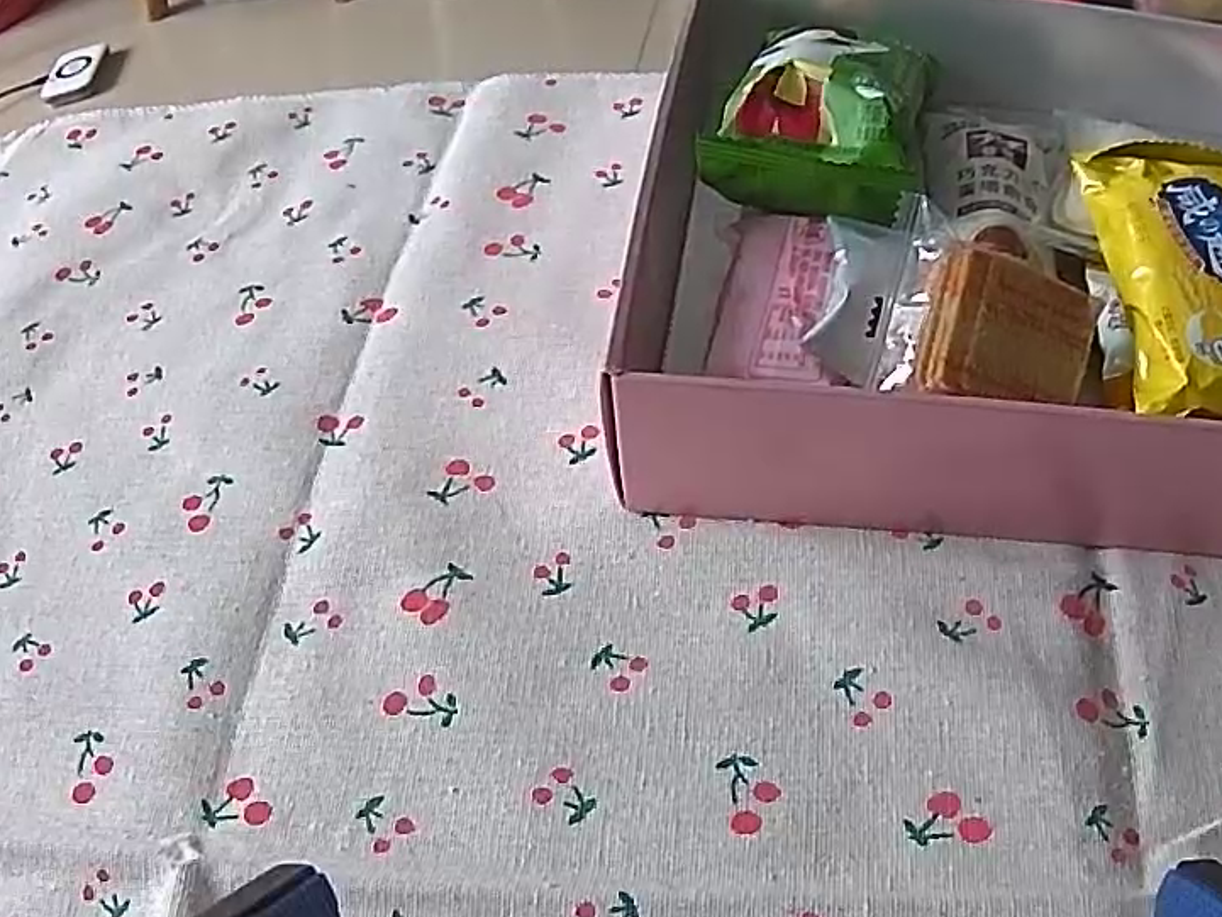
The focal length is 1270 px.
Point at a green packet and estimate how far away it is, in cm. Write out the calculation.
Location: (817, 127)
Endpoints: (723, 111), (915, 134)
Apparent size = √((915 - 723)² + (134 - 111)²) = 193 px
Real size ≈ 4.9 cm
Distance = focal length × real size / apparent size = 1270 × 4.9 / 193 = 32.2 cm
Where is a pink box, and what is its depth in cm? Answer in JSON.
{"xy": [694, 441], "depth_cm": 27.3}
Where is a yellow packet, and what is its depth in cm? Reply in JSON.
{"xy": [1202, 234], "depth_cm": 27.9}
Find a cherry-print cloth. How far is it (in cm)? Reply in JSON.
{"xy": [205, 539], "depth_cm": 29.6}
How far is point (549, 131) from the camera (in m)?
0.394
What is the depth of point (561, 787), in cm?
25.3
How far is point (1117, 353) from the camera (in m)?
0.296
